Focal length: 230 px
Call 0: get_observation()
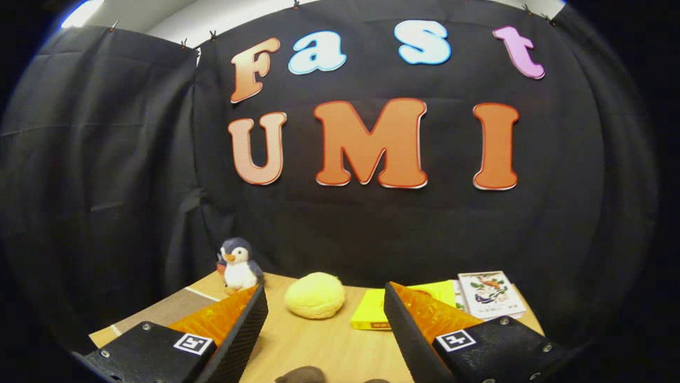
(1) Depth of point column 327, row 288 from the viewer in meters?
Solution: 0.550
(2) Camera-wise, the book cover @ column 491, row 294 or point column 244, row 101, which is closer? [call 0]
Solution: book cover @ column 491, row 294
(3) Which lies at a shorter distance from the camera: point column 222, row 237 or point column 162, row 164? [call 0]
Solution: point column 162, row 164
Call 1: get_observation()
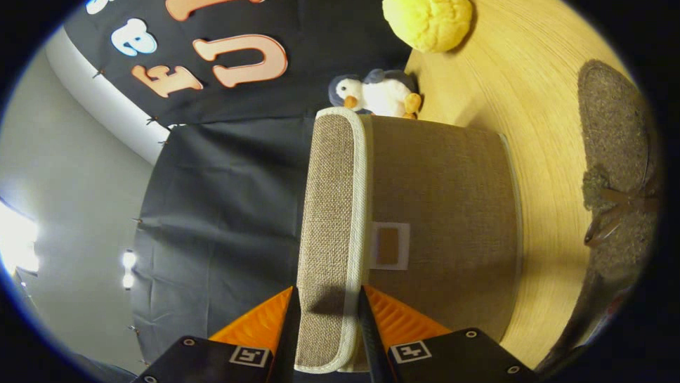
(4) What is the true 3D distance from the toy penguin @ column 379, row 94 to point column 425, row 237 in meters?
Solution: 0.416
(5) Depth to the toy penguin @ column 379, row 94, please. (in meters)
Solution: 0.463
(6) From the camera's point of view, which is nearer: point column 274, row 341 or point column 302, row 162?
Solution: point column 274, row 341
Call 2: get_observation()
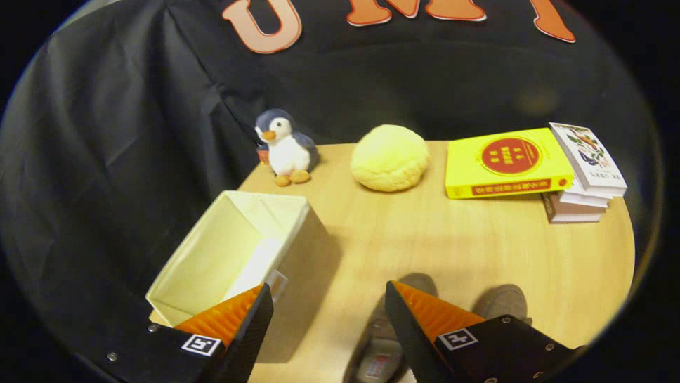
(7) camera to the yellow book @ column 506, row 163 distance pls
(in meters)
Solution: 0.361
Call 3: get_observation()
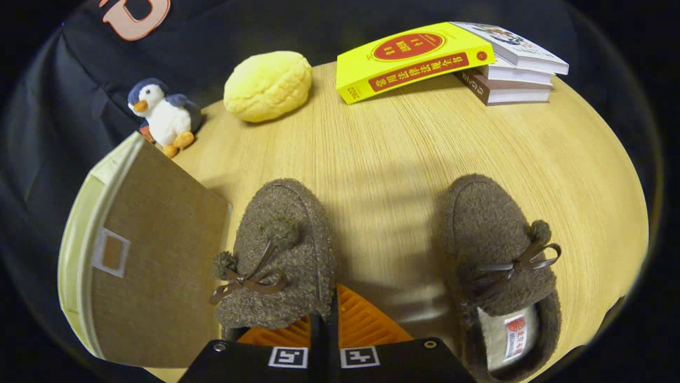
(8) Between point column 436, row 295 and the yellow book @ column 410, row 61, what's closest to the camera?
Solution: point column 436, row 295
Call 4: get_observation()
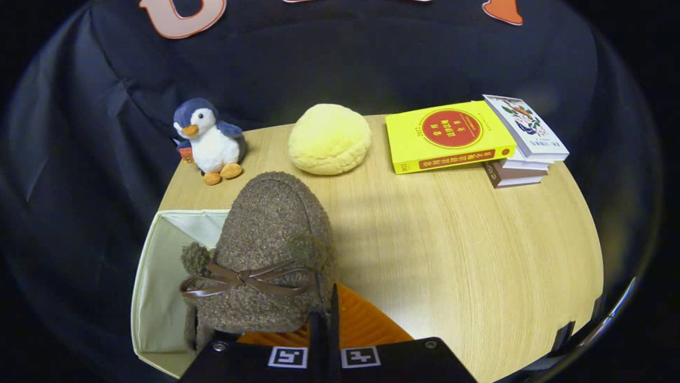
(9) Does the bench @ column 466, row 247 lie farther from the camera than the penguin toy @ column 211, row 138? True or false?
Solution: False.
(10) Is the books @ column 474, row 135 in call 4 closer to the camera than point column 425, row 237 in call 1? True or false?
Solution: False.
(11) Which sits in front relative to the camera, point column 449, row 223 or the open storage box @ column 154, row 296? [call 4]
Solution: open storage box @ column 154, row 296
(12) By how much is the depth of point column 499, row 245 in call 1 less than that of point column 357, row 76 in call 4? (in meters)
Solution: 0.387
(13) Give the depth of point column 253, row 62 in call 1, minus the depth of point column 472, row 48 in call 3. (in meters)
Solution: 0.431
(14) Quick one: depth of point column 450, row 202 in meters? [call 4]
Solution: 0.409
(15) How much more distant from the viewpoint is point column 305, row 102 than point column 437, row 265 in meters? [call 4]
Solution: 0.299
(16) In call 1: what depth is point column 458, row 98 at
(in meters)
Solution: 0.310
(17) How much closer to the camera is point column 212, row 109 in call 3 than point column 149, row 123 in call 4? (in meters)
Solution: 0.097
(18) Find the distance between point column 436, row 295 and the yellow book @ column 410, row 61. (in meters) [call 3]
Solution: 0.333
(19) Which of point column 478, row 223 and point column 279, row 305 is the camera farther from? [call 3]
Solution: point column 478, row 223
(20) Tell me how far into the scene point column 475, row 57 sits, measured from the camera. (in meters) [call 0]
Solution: 0.568
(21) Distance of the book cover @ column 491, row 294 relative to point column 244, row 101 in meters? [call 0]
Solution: 1.210
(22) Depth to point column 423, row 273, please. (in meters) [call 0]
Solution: 0.734
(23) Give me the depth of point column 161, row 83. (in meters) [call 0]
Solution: 0.778
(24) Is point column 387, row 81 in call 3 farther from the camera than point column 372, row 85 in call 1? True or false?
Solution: False.
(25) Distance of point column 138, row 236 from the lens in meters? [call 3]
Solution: 0.135
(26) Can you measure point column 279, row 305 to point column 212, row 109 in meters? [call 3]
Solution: 0.610
